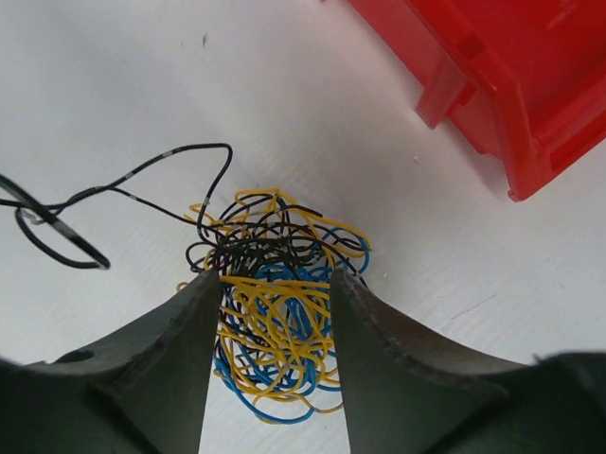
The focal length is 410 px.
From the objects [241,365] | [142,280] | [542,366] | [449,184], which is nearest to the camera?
[542,366]

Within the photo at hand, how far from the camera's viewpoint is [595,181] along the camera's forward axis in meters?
0.200

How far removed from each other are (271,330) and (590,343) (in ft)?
0.500

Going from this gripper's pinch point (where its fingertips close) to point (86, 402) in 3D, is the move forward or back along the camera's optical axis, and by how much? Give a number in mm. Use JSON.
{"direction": "back", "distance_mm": 104}

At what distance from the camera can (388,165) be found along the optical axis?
213 mm

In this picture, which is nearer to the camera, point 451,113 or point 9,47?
point 451,113

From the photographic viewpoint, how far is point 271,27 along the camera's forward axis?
0.223 m

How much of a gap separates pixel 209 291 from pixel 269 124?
128mm

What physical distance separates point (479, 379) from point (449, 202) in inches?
6.94

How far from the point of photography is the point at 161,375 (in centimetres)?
6.8

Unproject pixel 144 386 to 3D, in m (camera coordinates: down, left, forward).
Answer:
(0.024, 0.024, 0.059)

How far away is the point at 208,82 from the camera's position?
228 millimetres

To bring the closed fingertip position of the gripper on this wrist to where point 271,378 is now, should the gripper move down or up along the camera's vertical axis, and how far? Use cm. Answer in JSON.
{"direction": "down", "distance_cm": 4.9}

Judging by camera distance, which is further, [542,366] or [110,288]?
[110,288]

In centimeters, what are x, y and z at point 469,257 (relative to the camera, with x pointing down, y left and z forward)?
(1.5, -8.2, 20.7)

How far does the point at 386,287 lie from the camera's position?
21.1 centimetres

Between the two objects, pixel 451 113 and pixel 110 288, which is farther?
pixel 110 288

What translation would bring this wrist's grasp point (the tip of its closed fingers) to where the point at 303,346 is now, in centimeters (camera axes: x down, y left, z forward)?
(2.9, -1.0, 1.5)

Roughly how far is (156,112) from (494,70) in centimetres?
17.7

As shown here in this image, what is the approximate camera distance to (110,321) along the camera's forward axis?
23.2cm

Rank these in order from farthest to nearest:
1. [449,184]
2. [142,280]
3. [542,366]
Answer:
[142,280] → [449,184] → [542,366]

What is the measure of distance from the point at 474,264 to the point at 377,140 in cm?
7.9

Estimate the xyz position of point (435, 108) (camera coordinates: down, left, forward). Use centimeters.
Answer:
(-5.3, -5.8, 18.5)

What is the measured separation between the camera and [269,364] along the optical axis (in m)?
0.172

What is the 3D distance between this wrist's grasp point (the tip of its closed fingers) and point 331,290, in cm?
2.6

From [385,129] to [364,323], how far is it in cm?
14.2

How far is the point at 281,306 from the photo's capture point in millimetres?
168
